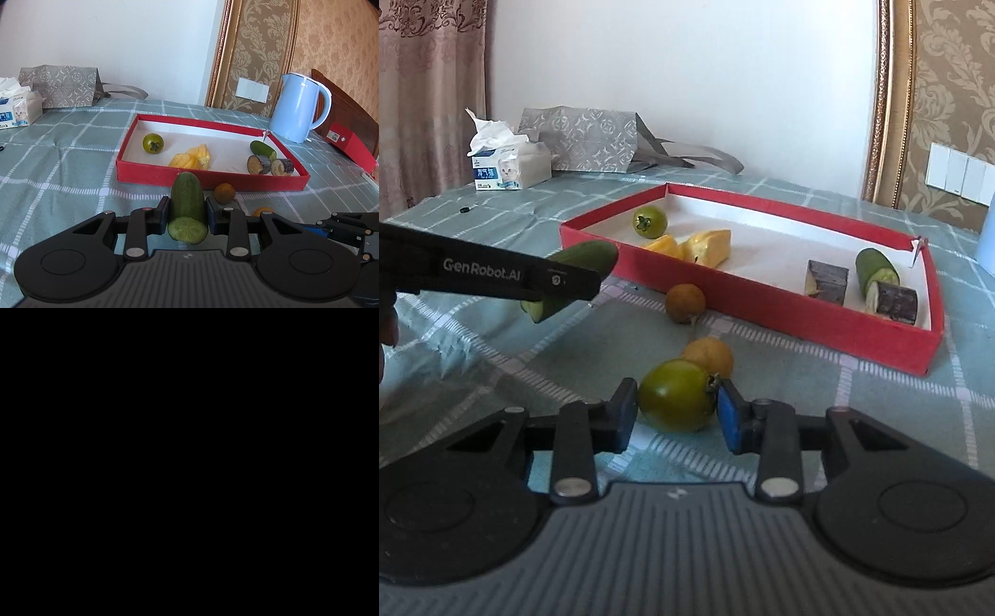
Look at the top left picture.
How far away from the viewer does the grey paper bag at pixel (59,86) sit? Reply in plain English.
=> The grey paper bag at pixel (59,86) appears at a camera distance of 38.5 centimeters.
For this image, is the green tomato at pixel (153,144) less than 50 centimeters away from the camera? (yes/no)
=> Yes
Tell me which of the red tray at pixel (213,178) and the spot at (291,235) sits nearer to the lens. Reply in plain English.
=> Between the red tray at pixel (213,178) and the spot at (291,235), the one that comes first in depth is the spot at (291,235).
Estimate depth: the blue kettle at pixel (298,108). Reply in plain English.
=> Seen from the camera, the blue kettle at pixel (298,108) lies at a depth of 49.1 centimeters.
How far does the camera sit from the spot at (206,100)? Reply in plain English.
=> The distance between the lens and the spot at (206,100) is 72.9 centimeters.
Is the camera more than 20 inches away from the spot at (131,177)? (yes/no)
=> No
